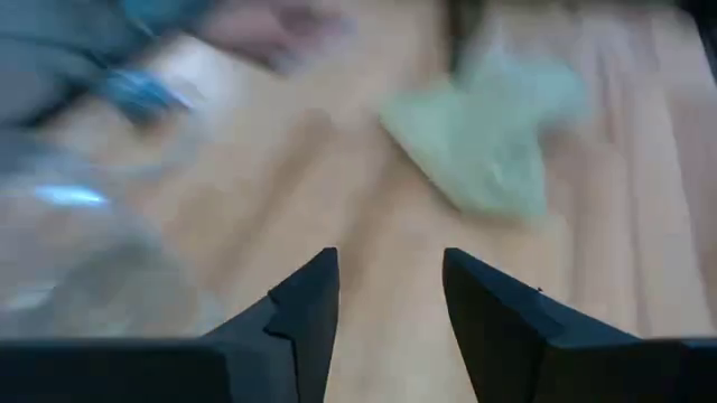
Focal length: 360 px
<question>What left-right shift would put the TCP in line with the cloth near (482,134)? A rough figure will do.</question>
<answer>5 inches to the right</answer>
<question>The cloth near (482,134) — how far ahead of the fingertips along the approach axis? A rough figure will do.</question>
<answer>11 inches</answer>
